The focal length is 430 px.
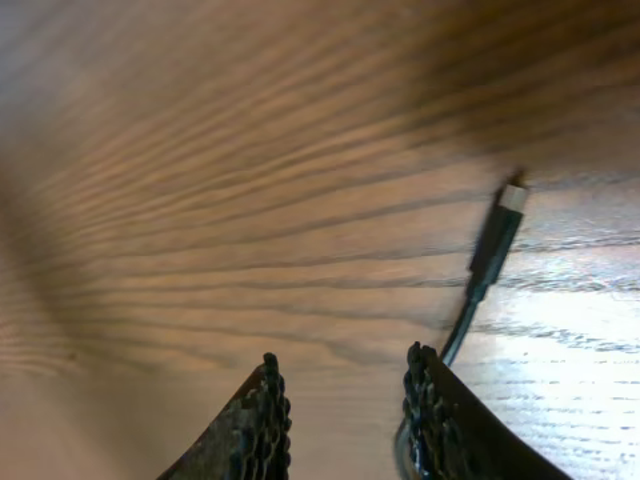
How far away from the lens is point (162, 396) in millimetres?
294

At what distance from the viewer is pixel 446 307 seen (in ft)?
0.509

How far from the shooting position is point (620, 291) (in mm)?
123

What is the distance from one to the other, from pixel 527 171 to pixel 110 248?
0.236 meters

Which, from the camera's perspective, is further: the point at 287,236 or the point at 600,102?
the point at 287,236

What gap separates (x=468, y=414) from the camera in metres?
0.063

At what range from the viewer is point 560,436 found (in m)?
0.147

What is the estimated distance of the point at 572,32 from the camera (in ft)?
0.357

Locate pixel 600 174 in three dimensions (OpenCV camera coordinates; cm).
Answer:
(7.7, -1.8, 11.6)

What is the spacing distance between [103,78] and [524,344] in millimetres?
223

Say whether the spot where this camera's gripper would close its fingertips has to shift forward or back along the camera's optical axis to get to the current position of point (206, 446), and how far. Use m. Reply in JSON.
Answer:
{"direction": "back", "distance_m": 0.028}

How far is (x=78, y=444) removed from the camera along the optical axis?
41.5 cm

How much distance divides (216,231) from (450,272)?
4.42 inches

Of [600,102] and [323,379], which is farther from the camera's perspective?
[323,379]

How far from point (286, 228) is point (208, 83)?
68mm

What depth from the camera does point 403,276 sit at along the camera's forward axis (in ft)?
0.526

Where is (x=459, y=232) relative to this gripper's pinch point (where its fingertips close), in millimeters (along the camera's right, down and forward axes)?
(44, -37, 48)

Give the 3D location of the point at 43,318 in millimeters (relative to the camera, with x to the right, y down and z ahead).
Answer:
(-226, 64, 358)

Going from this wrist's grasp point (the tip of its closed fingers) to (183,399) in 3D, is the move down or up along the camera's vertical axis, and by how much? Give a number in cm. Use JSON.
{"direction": "down", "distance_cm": 6.8}

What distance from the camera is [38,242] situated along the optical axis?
31.6cm

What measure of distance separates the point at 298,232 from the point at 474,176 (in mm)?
76

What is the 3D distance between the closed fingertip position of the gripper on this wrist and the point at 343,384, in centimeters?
10.6

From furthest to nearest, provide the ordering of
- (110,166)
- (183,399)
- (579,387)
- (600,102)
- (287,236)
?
(183,399) → (110,166) → (287,236) → (579,387) → (600,102)

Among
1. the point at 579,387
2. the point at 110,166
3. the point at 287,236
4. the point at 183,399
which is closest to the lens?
the point at 579,387

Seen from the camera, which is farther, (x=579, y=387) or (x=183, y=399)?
(x=183, y=399)

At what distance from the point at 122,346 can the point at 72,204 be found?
0.330 feet

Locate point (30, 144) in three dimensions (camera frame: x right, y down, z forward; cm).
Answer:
(-18.4, -6.0, 27.6)
